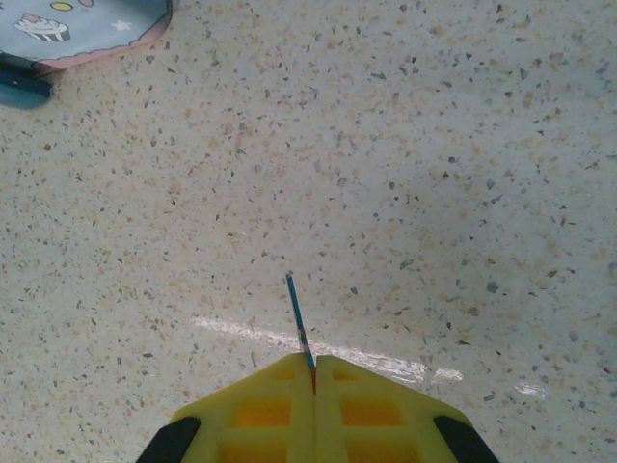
Measured from the camera, the bare bench at pixel (433,146) is 13 centimetres away.
Between the padlock at pixel (19,85) and the spot at (490,403), the nearer to the camera turns out to be the spot at (490,403).
When the spot at (222,181) and the spot at (485,346) are compared by camera distance, the farther is the spot at (222,181).
From the viewpoint, the spot at (268,201) is farther than the spot at (498,108) by approximately 3 centimetres.
The spot at (490,395) is at a depth of 13 centimetres.
The estimated depth of the key at pixel (296,313) from the camera is 15 centimetres.
The real-world distance between the padlock at pixel (19,85) and the spot at (498,108) is approximately 20 centimetres.
The scene depth at the spot at (441,277) is 13 centimetres.
